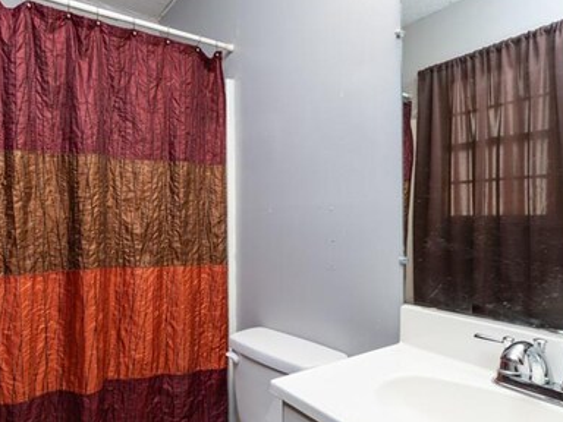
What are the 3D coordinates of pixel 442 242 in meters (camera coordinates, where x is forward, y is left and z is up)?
(1.08, -0.40, -0.08)

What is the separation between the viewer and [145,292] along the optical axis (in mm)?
1405

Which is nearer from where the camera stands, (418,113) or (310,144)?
(418,113)

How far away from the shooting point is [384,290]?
1140 millimetres

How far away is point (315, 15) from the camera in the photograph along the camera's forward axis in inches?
51.4

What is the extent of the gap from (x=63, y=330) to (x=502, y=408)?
1269 mm

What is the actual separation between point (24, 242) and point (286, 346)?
37.8 inches

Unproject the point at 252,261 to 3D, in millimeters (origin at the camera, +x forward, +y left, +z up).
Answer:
(1594, 137, -213)

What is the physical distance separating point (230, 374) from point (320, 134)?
101cm

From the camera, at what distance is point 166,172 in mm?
1479

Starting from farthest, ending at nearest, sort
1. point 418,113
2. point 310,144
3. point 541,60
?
point 310,144 → point 418,113 → point 541,60

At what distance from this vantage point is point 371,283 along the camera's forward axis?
1.17m

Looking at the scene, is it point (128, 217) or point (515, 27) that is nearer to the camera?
point (515, 27)

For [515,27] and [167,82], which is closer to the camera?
[515,27]

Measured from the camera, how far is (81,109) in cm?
125

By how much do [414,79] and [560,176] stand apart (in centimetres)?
40

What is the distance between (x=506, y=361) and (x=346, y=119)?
73 cm

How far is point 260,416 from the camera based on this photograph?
128 cm

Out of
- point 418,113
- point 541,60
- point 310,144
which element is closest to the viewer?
point 541,60

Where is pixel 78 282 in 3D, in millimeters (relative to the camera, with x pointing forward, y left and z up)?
(1239, 740, -258)

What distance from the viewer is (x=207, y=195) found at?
1.59 meters

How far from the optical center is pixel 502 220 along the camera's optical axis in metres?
0.98

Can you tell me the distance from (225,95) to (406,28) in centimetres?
81
